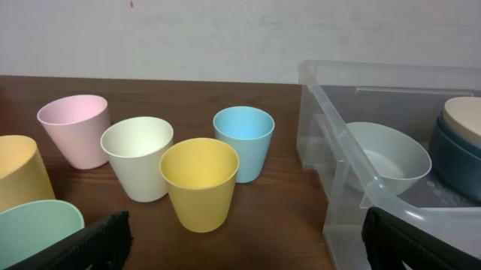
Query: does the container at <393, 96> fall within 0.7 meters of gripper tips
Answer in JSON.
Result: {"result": true}
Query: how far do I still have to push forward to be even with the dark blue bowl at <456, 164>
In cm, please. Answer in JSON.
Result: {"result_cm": 18.8}
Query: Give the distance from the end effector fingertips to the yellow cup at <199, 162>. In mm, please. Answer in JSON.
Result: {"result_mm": 190}
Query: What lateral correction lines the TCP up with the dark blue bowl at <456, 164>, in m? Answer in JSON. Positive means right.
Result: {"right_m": 0.272}
